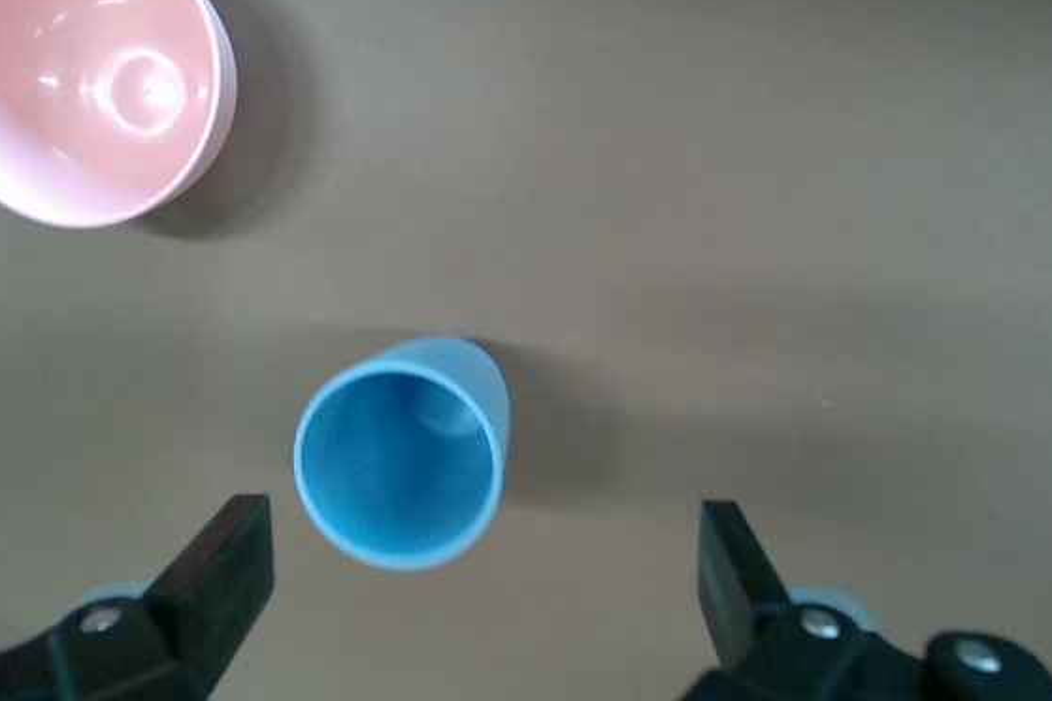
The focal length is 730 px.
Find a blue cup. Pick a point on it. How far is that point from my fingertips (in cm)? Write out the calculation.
Where the fingertips would meet: at (492, 517), depth ≈ 16.4 cm
Blue cup: at (398, 451), depth ≈ 35.0 cm
Forward = object depth - fingertip depth = 35.0 - 16.4 = 18.6 cm
Right of the fingertips ≈ -5.7 cm
Down from the fingertips ≈ 3.6 cm
Distance = √(forward² + right² + down²) = √(18.6² + (-5.7)² + 3.6²) = 19.8 cm
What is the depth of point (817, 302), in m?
0.36
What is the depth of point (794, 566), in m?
0.37
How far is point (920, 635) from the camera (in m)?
0.37
